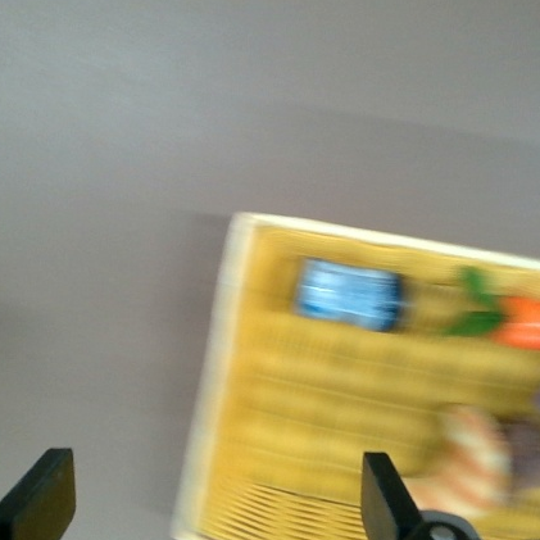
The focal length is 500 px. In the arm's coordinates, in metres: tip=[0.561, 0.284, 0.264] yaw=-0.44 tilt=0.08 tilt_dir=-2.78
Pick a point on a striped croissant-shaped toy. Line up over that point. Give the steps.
Striped croissant-shaped toy: pixel (467, 480)
Spot straight below the gripper: (255, 309)
Error right in the picture ≈ 0.173 m
Error up in the picture ≈ -0.147 m
Picture right, in the arm's axes = (cos(yaw), sin(yaw)) = (cos(-0.44), sin(-0.44)) = (0.905, -0.426)
Picture up, in the arm's axes = (-sin(yaw), cos(yaw)) = (0.426, 0.905)
Move = error right * picture right + error up * picture up = 0.173 * (0.905, -0.426) + (-0.147) * (0.426, 0.905) = (0.094, -0.207) m
Target = tip + move = (0.561, 0.284) + (0.094, -0.207) = (0.655, 0.077) m
Length of the move = sqrt(0.094^2 + (-0.207)^2) = 0.227 m
Lined up before the move (within 0.02 m)? 0.227 >= 0.02, so no
